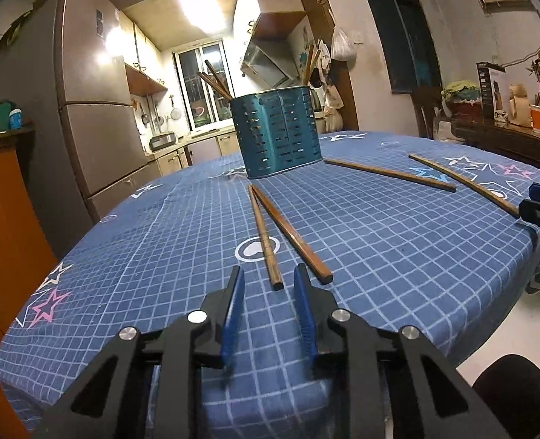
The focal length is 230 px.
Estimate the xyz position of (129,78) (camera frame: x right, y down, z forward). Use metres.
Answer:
(-1.420, -1.425, 1.703)

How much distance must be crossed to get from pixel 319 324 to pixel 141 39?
294.2cm

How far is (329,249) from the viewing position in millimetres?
157

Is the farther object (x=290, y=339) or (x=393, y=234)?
(x=393, y=234)

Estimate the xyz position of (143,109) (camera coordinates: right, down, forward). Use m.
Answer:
(-1.751, -1.523, 2.594)

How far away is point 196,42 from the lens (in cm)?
259.4

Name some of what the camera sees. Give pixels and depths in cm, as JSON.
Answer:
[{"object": "holder", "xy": [276, 132], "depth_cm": 35.9}]

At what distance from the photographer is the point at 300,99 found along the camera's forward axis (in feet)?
1.162

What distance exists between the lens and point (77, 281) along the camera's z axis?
7.43 inches

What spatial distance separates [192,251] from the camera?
202mm

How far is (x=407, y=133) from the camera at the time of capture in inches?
57.52

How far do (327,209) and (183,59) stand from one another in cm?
376.3

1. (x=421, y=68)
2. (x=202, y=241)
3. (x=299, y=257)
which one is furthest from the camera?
(x=421, y=68)

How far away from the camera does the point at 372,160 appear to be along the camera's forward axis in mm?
338

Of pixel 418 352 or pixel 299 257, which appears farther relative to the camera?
pixel 299 257

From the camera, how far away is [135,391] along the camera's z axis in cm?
4.2

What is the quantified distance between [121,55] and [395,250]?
1.437 meters

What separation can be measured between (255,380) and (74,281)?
9.61 inches
